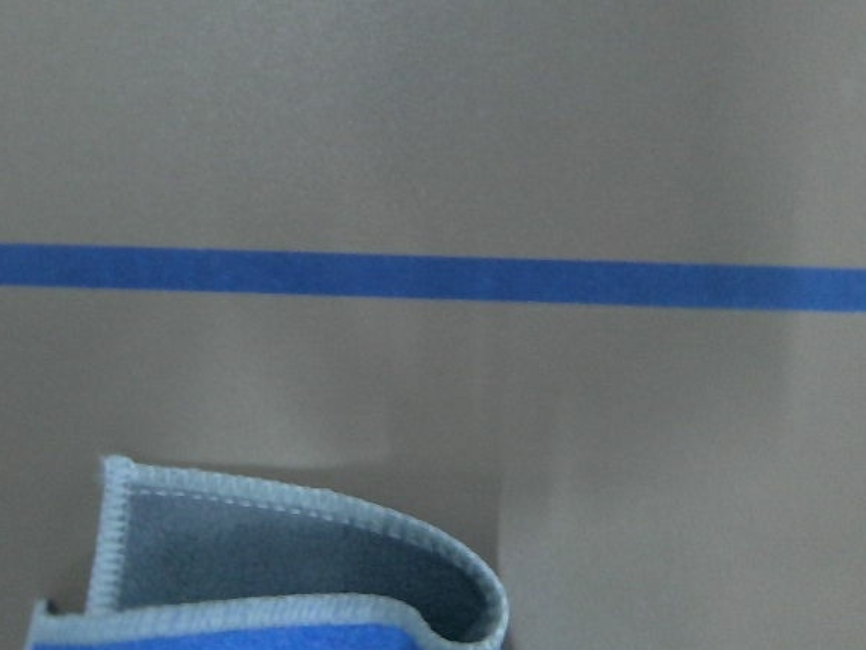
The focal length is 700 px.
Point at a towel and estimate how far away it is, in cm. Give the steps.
Position in the image: (233, 579)
Opposite edges: (92, 572), (491, 572)
Size in the image = 491 - 92 = 399 px
Real size: about 9.5 cm
Distance = focal length * real size / size in the image = 700 * 9.5 / 399 = 16.7 cm
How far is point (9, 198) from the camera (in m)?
0.17
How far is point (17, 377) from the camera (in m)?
0.17
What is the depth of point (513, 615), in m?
0.18
